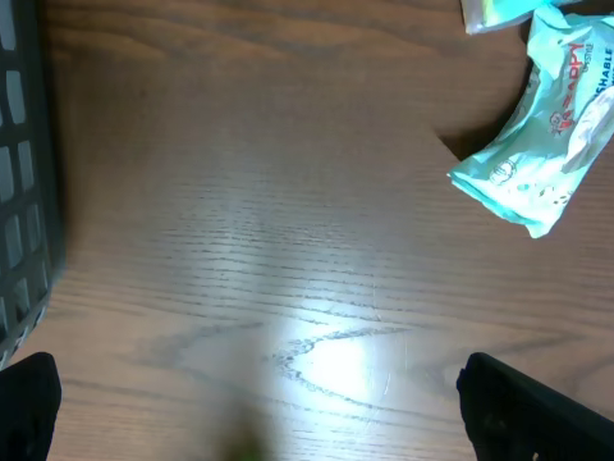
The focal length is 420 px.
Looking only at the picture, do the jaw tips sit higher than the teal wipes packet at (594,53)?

No.

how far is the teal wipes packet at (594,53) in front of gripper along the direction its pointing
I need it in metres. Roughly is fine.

0.14 metres or so.

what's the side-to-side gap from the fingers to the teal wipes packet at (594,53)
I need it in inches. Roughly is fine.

Estimate: 6 inches right.

